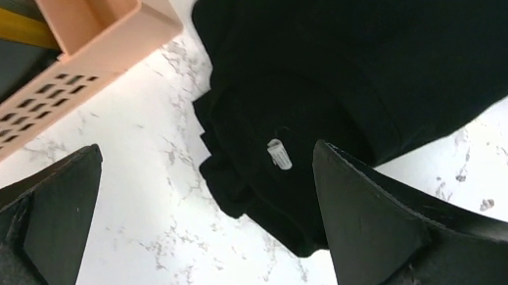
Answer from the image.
I need the distance between the fingertips and the black cloth at (368, 16). [metres] A rough figure will do. Tell me briefly.
roughly 0.16 m
